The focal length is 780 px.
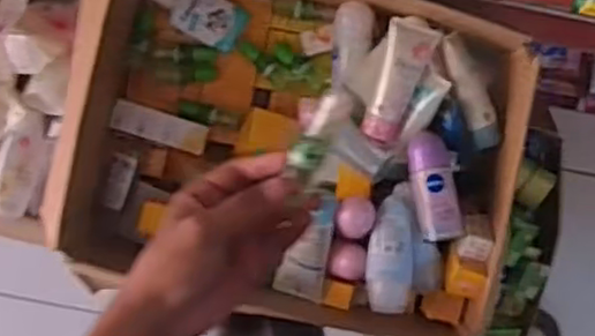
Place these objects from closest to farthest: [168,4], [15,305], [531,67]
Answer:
[531,67]
[168,4]
[15,305]

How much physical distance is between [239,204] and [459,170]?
0.362 meters

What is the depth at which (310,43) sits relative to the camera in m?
0.836

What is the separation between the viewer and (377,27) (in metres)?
0.814

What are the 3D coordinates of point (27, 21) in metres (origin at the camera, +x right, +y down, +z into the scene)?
(-0.337, -0.183, 0.977)

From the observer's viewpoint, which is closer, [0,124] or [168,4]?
[168,4]

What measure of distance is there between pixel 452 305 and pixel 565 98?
21.50 inches

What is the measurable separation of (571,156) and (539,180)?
350 millimetres

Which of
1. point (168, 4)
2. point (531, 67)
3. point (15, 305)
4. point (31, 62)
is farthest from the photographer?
point (15, 305)

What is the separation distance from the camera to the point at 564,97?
121.4cm

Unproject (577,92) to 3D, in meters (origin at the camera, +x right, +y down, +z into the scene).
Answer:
(0.434, -0.116, 1.201)

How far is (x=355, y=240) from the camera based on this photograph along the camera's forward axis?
2.568 feet

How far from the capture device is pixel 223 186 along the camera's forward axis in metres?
0.508

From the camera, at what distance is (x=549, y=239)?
1130 millimetres

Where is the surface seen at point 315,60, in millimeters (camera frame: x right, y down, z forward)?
(19, -115, 837)

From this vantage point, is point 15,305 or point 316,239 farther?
point 15,305

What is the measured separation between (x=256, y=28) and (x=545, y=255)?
1.857ft

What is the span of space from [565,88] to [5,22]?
2.683ft

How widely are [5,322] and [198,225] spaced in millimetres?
1109

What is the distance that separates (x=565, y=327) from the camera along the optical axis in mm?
1468

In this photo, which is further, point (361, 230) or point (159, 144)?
point (159, 144)

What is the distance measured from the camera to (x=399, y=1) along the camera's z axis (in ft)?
2.522

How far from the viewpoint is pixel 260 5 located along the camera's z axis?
855mm
